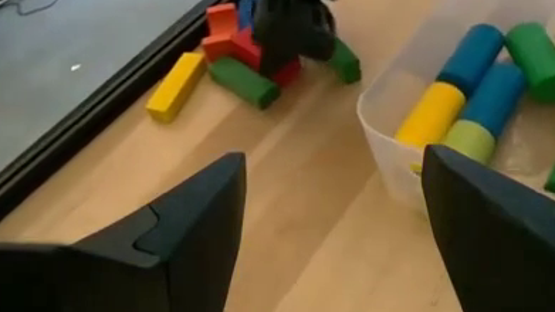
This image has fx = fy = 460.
If the green block at (x=234, y=75) drifted to the right in the image and the blue block at (x=467, y=64) didn't move, would the two get closer horizontally?
[A] no
[B] yes
Answer: [B]
If the green block at (x=234, y=75) were turned to face the blue block at (x=467, y=64), would it be facing to the right or left in the photo?
[A] left
[B] right
Answer: [B]
